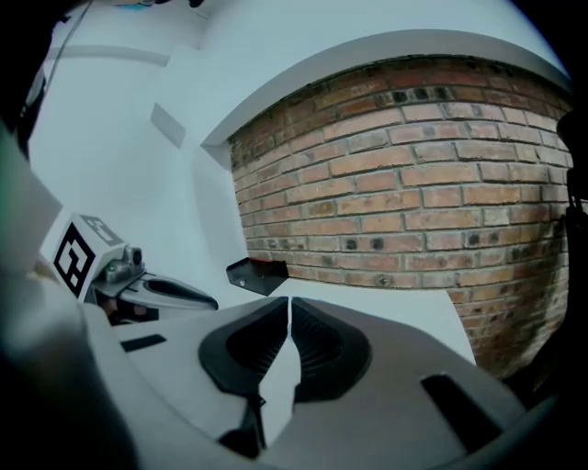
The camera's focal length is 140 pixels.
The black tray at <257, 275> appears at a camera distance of 49 centimetres.
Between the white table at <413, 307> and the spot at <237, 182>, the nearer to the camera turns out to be the white table at <413, 307>.
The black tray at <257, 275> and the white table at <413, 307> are 49 centimetres apart.
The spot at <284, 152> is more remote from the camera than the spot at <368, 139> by 15 centimetres.
